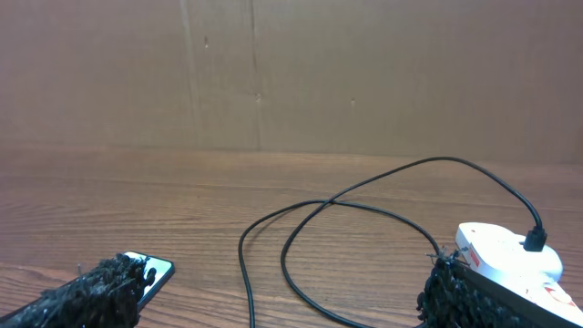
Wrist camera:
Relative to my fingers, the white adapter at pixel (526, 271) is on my right.
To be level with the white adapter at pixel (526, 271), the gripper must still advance 0.13 metres.
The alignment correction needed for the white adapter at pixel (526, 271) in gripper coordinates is 0.22 metres to the right and 0.13 metres down.
